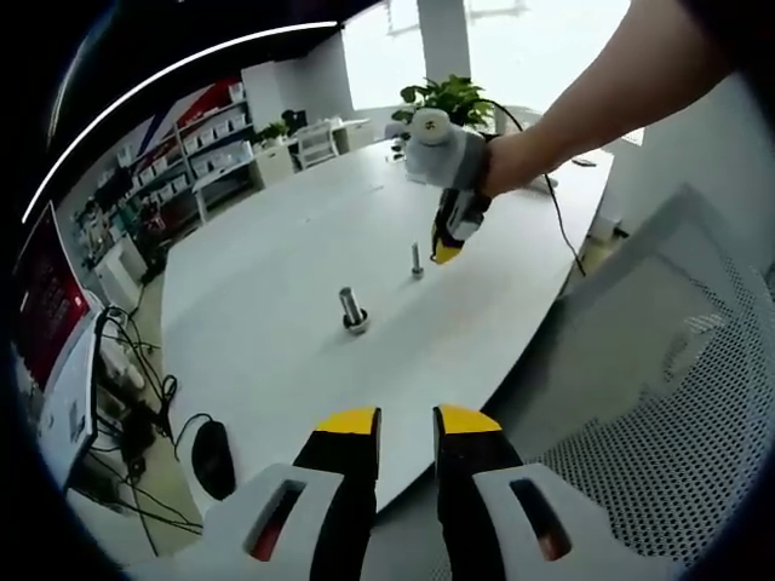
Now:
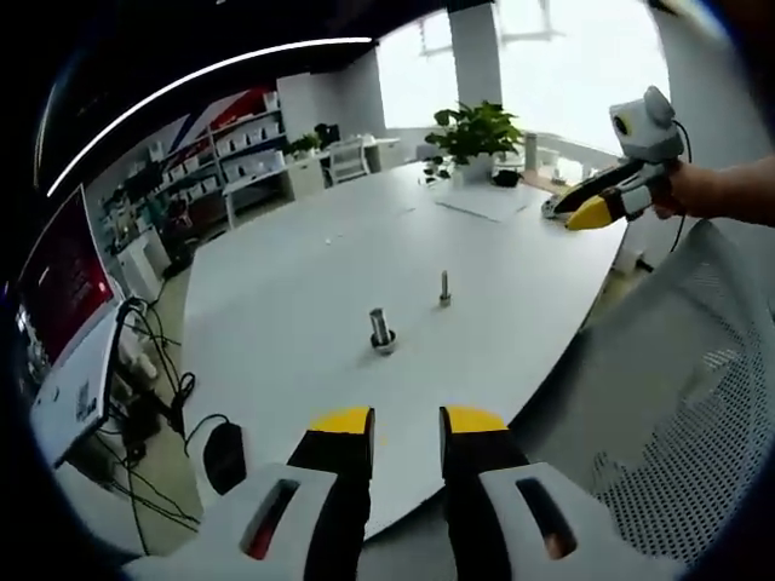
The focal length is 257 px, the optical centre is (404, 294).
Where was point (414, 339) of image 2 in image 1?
[387, 316]
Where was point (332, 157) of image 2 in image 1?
[300, 143]
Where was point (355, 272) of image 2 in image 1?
[325, 255]
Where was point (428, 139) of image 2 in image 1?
[395, 117]
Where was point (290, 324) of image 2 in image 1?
[263, 314]
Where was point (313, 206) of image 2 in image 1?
[282, 192]
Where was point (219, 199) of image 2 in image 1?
[190, 196]
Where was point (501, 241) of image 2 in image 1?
hidden
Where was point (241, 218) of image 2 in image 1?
[212, 212]
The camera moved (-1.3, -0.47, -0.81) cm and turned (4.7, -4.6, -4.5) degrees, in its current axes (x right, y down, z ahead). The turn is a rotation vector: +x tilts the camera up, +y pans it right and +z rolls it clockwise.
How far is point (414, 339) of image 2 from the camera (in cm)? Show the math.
Same point in image 1: (387, 316)
Lens distortion: small
Without the rotation = (387, 316) rotated by (-4.7, 4.6, 4.5) degrees = (405, 337)
Disparity in x = 405 − 414 = -9 px, too small to triangulate
Estimated depth ≈ 37.9 cm
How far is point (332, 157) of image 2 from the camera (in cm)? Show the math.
Same point in image 1: (300, 143)
Lens distortion: too large to triangulate
Estimated depth ≈ 276.1 cm
